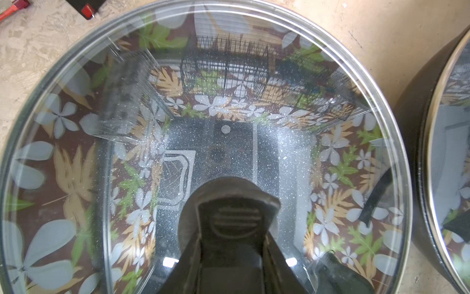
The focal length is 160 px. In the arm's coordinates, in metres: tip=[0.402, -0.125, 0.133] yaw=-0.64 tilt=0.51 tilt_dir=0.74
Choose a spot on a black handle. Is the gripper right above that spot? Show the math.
Black handle: at (229, 203)
Going straight down, the gripper lands at: (233, 237)
Gap right in the picture ~ -0.004 m
Gap up in the picture ~ 0.026 m
Picture right, in the arm's axes = (cos(yaw), sin(yaw)) = (cos(-0.64), sin(-0.64)) = (0.802, -0.597)
Picture up, in the arm's axes = (-sin(yaw), cos(yaw)) = (0.597, 0.802)
Move = gap right * picture right + gap up * picture up = -0.004 * (0.802, -0.597) + 0.026 * (0.597, 0.802) = (0.012, 0.023) m
New position = tip + move = (0.402, -0.125) + (0.012, 0.023) = (0.414, -0.102) m
Distance to move = sqrt(0.012**2 + 0.023**2) = 0.026 m
Lined up (within 0.02 m)? 0.026 >= 0.02, so no
